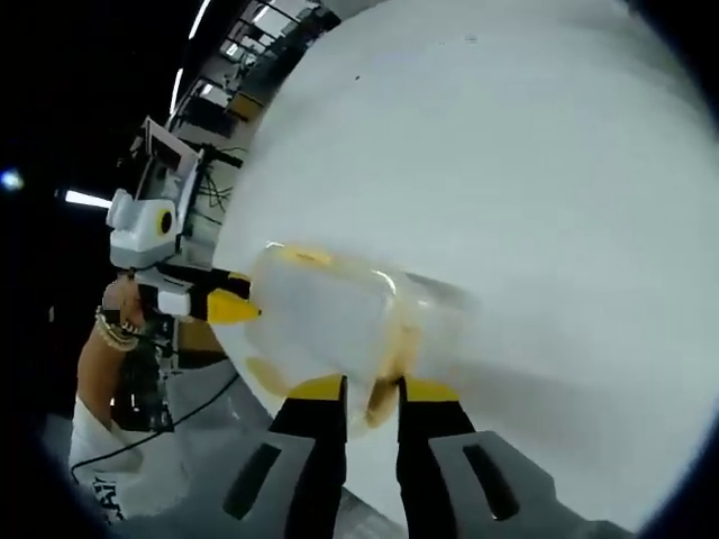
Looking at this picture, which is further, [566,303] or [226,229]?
[226,229]

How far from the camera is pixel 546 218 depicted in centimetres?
13.3

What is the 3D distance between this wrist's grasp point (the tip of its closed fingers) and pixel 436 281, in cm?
8.5

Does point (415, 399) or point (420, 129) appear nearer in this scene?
point (415, 399)

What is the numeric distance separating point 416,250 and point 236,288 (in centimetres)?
19.3

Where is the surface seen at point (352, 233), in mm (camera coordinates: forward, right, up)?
(251, -18, 43)

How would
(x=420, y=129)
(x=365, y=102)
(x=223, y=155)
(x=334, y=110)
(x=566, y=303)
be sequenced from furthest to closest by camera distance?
(x=223, y=155) → (x=334, y=110) → (x=365, y=102) → (x=420, y=129) → (x=566, y=303)

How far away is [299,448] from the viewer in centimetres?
5.3

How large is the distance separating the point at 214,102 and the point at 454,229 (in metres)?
6.006

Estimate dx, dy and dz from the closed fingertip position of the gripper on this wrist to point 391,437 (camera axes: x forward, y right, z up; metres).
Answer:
(0.054, 0.009, -0.096)

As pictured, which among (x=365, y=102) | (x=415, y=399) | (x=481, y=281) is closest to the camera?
(x=415, y=399)

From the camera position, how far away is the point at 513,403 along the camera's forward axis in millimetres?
126

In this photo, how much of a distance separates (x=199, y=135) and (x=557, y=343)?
6.206 meters

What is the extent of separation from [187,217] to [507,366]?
78.5 centimetres

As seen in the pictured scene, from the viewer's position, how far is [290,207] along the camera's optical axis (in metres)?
0.349

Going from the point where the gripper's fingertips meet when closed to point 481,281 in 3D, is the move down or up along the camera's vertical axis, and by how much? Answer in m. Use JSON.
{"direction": "up", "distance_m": 0.050}

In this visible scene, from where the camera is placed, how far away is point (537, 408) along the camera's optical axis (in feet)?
0.373

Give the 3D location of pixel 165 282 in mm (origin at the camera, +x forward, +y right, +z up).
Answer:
(164, -192, -9)

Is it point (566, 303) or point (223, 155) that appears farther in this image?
point (223, 155)

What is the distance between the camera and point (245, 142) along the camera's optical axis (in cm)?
346.8

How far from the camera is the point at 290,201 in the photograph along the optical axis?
0.355 meters

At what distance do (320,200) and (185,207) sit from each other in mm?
559

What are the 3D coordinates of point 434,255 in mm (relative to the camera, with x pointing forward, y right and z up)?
(188, 53, 15)

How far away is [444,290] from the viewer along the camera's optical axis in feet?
0.584

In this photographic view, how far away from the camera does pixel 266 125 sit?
583 millimetres

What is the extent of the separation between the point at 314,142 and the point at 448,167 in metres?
0.262

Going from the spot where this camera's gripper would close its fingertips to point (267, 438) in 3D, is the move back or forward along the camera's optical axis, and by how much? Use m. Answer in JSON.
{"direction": "back", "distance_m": 0.072}
